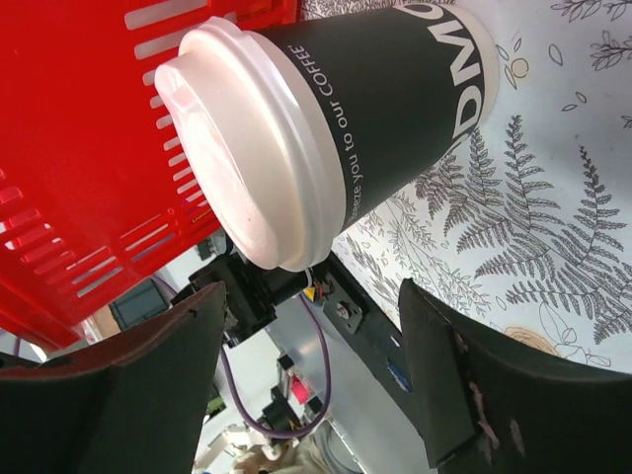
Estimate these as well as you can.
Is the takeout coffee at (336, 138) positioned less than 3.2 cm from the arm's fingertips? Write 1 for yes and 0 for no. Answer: 0
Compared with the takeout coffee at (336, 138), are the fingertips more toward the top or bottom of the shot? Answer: bottom
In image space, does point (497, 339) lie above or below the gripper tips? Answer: below
